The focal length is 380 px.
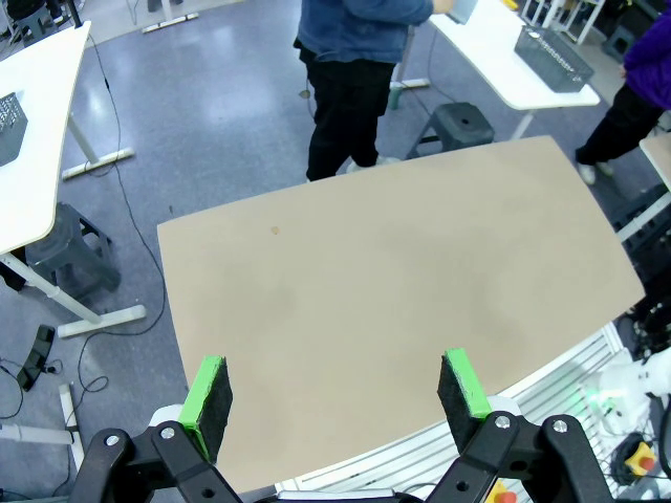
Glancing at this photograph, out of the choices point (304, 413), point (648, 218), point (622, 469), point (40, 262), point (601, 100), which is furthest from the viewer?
point (601, 100)

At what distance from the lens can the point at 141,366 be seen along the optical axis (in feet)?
4.86

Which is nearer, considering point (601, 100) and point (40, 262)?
point (40, 262)

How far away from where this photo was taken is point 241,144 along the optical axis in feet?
6.72

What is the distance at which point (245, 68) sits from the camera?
236.1 cm

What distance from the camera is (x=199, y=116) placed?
212.8cm

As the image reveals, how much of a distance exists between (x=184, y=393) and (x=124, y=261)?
723mm

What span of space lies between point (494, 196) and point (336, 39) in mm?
595

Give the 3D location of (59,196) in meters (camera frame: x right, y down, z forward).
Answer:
(-1.623, -0.367, 1.804)

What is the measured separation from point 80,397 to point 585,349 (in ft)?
6.46

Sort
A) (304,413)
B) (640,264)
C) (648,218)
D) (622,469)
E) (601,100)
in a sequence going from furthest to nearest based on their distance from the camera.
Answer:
(601,100)
(640,264)
(648,218)
(622,469)
(304,413)

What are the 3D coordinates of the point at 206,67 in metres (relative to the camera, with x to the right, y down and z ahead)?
(-0.911, -1.351, 2.348)

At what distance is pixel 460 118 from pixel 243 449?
5.533 ft

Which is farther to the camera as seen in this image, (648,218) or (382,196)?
(648,218)

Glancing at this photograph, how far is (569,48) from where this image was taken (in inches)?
46.93

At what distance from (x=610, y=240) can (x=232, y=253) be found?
3.416ft

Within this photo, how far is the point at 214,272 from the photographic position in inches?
30.39

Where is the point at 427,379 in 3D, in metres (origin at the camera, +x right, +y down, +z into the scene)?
(0.183, 0.240, 0.715)

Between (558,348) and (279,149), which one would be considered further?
(279,149)

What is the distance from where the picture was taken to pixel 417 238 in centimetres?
85.0

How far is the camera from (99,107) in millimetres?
2132

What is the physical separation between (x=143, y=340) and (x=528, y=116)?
1945 mm

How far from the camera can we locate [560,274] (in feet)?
2.78
